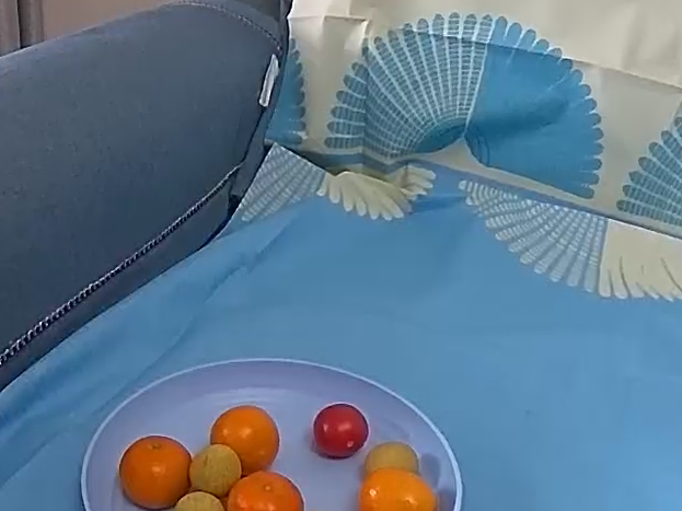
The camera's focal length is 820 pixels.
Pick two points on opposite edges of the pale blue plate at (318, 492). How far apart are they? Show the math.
True size ≈ 19.1 cm
Endpoints: (82, 492), (461, 492)
Size in the image = 461 − 82 = 379 px
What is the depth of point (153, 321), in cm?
53.9
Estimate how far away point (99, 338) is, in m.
0.509
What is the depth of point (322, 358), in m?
0.536
